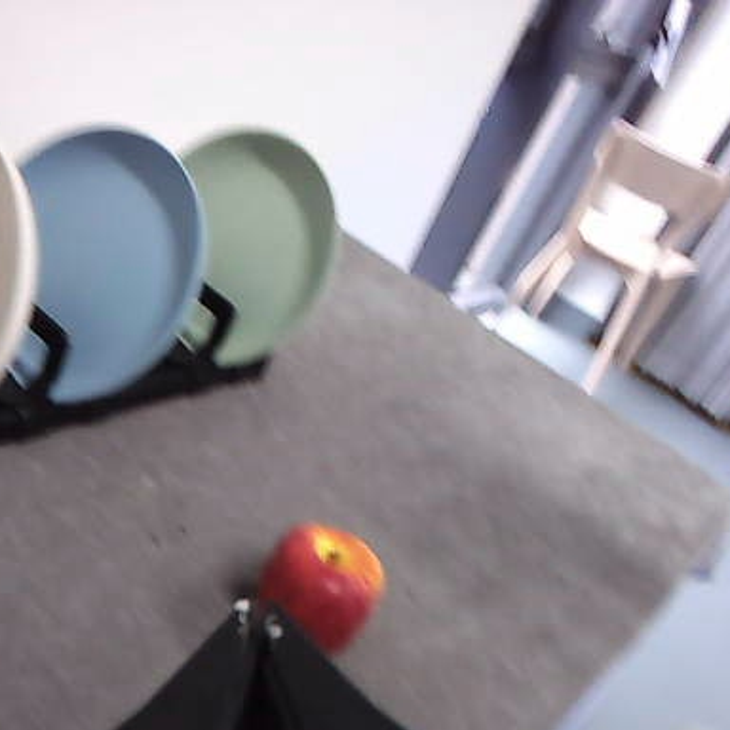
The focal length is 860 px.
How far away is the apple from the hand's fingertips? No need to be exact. around 35 centimeters
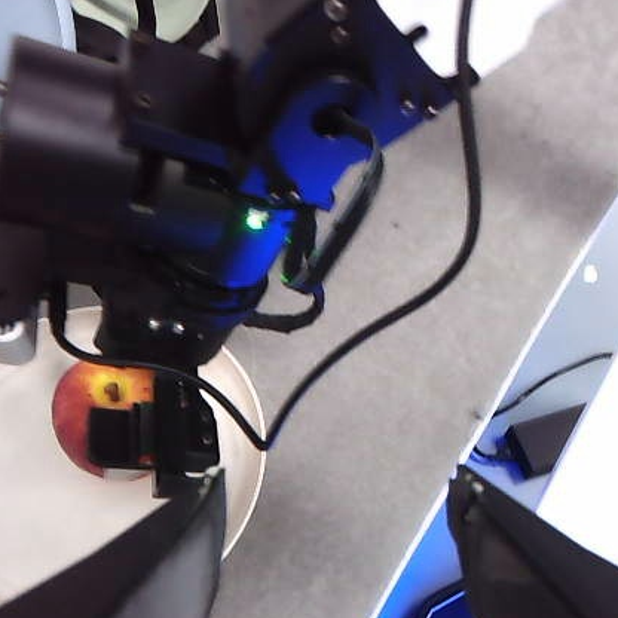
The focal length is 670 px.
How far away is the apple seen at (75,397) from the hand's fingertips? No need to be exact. around 24 centimeters
